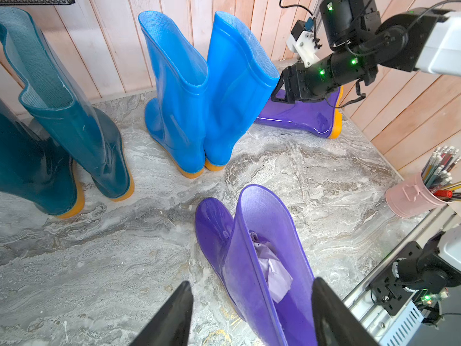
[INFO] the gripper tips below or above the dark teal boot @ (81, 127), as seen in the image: Below.
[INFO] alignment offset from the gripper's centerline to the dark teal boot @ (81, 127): Left 7.9 inches, up 1.3 inches.
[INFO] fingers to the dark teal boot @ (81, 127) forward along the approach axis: 6.5 inches.
